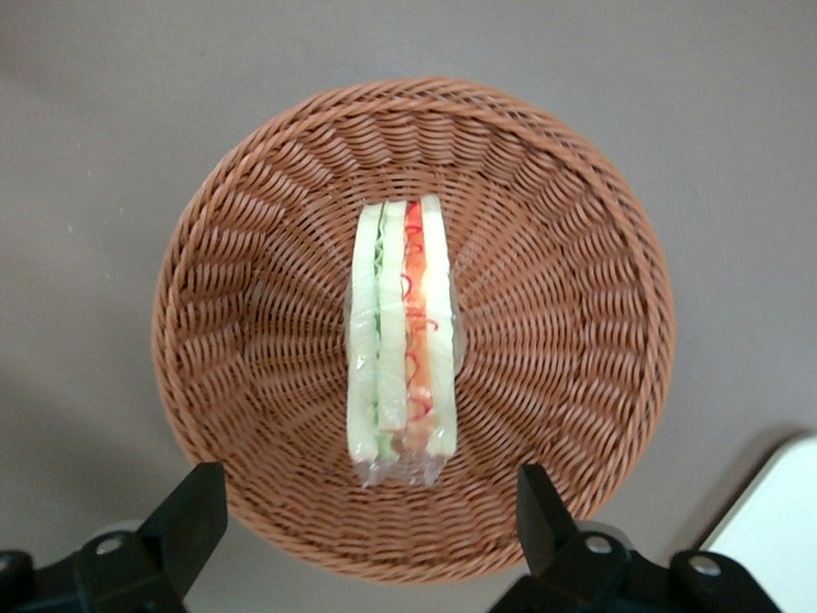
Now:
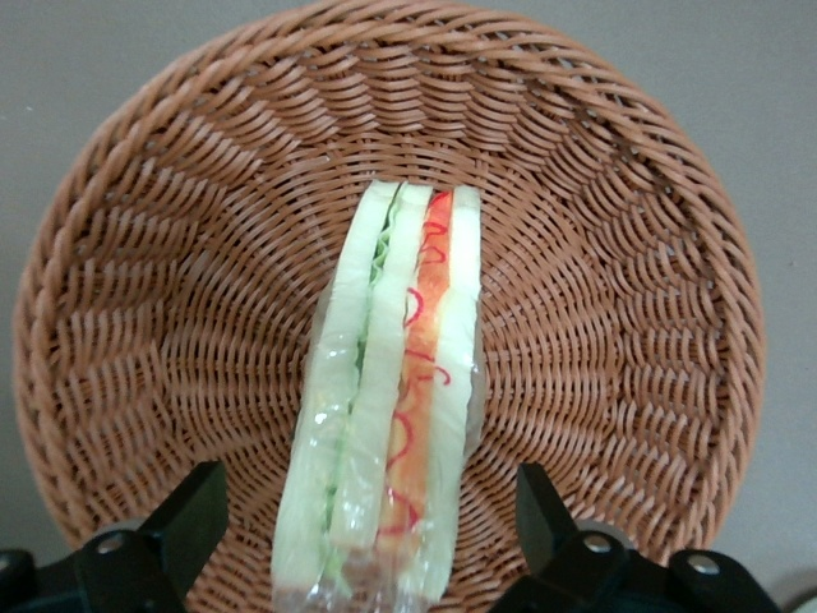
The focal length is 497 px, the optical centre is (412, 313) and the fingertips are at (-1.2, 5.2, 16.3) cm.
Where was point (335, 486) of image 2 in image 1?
[377, 401]
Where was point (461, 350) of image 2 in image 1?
[442, 306]
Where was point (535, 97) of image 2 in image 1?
[461, 125]
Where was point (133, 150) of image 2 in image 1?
[204, 224]
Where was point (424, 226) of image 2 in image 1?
[405, 230]
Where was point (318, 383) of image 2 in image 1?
[354, 344]
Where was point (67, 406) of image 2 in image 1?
[195, 404]
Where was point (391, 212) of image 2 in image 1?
[380, 226]
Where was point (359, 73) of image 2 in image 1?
[338, 137]
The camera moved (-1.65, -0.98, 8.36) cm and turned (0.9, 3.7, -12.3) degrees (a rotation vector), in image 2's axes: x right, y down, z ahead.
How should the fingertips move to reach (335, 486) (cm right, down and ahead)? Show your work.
In image 1: (377, 401)
Lens distortion: small
Corrected for the turn = (377, 401) rotated by (-0.9, -3.7, 12.3) degrees = (326, 397)
Disparity in y = 397 − 486 = -89 px
Pixels from centre = 397 − 313 = 84 px
Depth = (focal length × move down − pixels from centre × move ahead) / disparity = (497 × (-0.98) − 84 × 8.36) / (-89) = (-487.06 − 702.24) / (-89) = -1189.3 / (-89) = 13.4 cm
Right of the camera = (x − centre x) × depth / focal length = (335 − 412) × 13.4 / 497 = -2.1 cm
Down from the camera = (y − centre y) × depth / focal length = (486 − 313) × 13.4 / 497 = 4.7 cm
Offset = (right, down, depth) − fingertips = (-2.1, 4.7, 13.4) − (-1.2, 5.2, 16.3) = (-0.9, -0.5, -2.9) cm
Is that point where the fingertips would close? maybe
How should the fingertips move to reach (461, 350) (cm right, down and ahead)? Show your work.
In image 1: (442, 306)
Lens distortion: small
Corrected for the turn = (442, 306) rotated by (-0.9, -3.7, 12.3) degrees = (410, 317)
Disparity in x = 410 − 461 = -51 px
Pixels from centre = 410 − 412 = -2 px
Depth = (focal length × move right − pixels from centre × move ahead) / disparity = (497 × (-1.65) − (-2) × 8.36) / (-51) = (-820.05 − (-16.72)) / (-51) = -803.33 / (-51) = 15.8 cm
Right of the camera = (x − centre x) × depth / focal length = (461 − 412) × 15.8 / 497 = 1.6 cm
Down from the camera = (y − centre y) × depth / focal length = (350 − 313) × 15.8 / 497 = 1.2 cm
Offset = (right, down, depth) − fingertips = (1.6, 1.2, 15.8) − (-1.2, 5.2, 16.3) = (2.8, -4.0, -0.5) cm
Is that point where the fingertips would close? no
